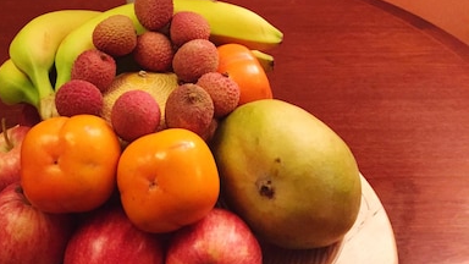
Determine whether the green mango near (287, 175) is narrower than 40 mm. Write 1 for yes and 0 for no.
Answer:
0
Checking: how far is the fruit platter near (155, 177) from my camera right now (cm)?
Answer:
74.0 cm.
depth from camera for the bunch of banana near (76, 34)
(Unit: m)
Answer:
0.928 m.
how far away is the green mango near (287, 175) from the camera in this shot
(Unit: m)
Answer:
0.763 m.
